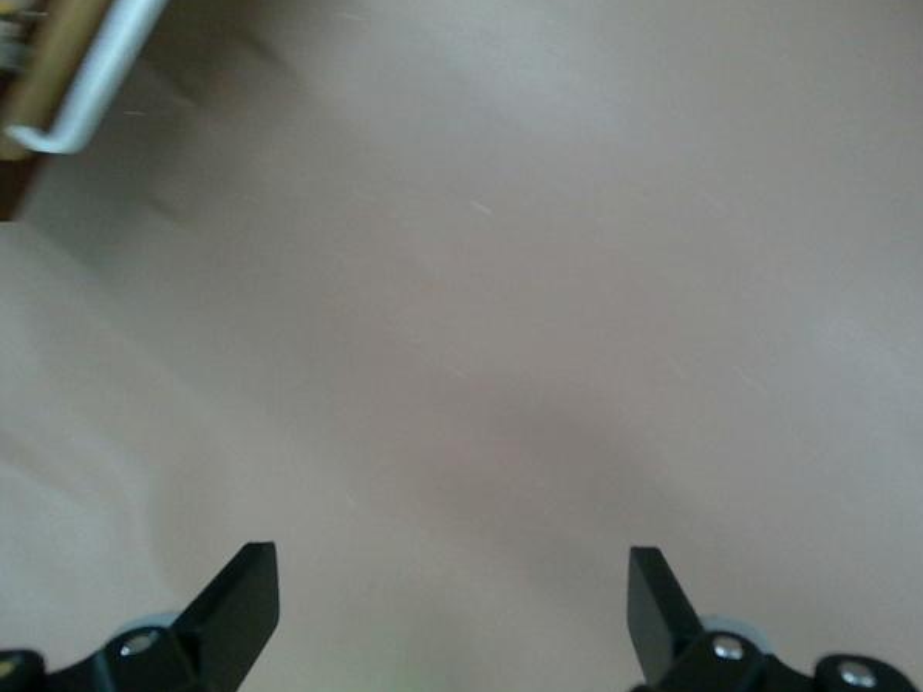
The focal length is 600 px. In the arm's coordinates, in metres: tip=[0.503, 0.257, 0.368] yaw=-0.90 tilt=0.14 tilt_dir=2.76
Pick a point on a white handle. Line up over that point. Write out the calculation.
White handle: at (70, 132)
Going straight down, the gripper lands at: (533, 333)
Offset right in the picture ~ -0.303 m
Offset up in the picture ~ 0.159 m
Picture right, in the arm's axes = (cos(yaw), sin(yaw)) = (cos(-0.90), sin(-0.90)) = (0.622, -0.783)
Picture up, in the arm's axes = (-sin(yaw), cos(yaw)) = (0.783, 0.622)
Move = offset right * picture right + offset up * picture up = -0.303 * (0.622, -0.783) + 0.159 * (0.783, 0.622) = (-0.064, 0.336) m
Target = tip + move = (0.503, 0.257) + (-0.064, 0.336) = (0.439, 0.593) m
Length of the move = sqrt((-0.064)**2 + 0.336**2) = 0.342 m
Lined up before moving (within 0.02 m)? 0.342 >= 0.02, so no
